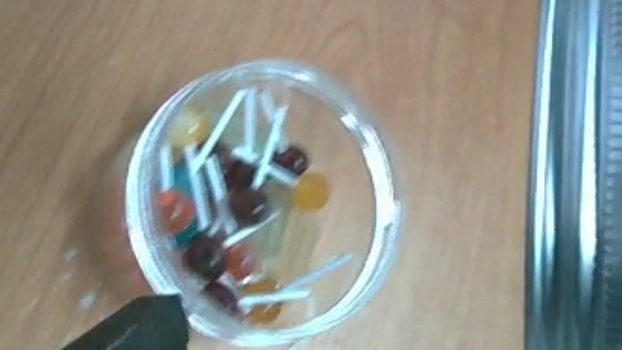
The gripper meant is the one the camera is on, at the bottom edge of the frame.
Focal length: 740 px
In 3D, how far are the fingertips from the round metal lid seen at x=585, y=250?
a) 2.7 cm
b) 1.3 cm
a)
